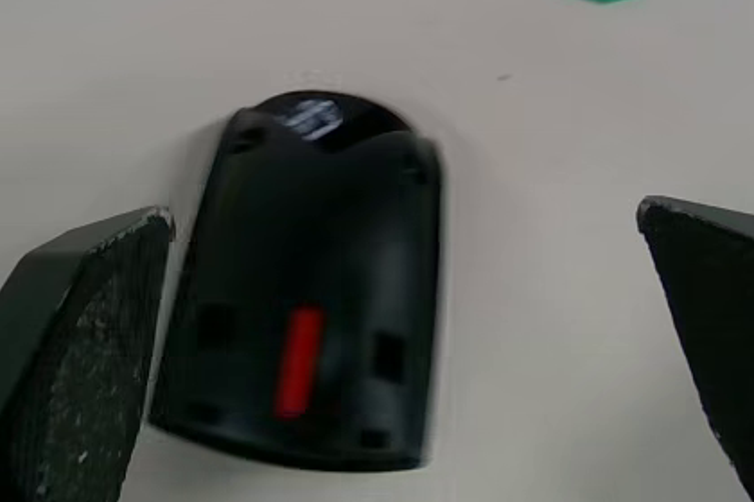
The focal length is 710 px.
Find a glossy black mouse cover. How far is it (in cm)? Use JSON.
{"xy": [302, 325], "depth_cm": 15.0}
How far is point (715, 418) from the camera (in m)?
0.085
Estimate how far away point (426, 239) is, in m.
0.171
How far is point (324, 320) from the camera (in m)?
0.150
